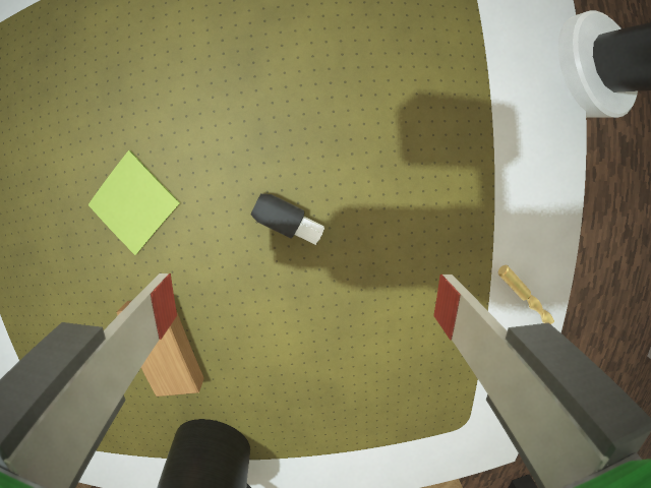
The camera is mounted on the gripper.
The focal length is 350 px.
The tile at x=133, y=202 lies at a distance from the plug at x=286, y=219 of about 103 mm.
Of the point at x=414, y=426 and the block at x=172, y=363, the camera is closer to the block at x=172, y=363.
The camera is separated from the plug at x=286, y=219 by 202 mm.
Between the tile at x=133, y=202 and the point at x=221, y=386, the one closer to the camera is the tile at x=133, y=202.
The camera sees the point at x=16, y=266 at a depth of 206 mm.
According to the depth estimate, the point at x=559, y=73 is 203 mm from the camera.
